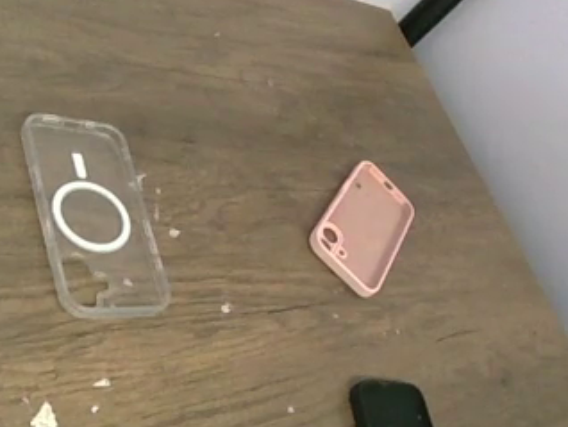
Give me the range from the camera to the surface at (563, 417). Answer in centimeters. 69 cm
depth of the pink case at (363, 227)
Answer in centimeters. 65 cm
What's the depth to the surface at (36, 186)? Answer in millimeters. 454 mm
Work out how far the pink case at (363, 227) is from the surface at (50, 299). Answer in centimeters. 32 cm
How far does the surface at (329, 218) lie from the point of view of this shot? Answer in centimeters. 63 cm
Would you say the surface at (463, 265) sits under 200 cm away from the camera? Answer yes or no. yes
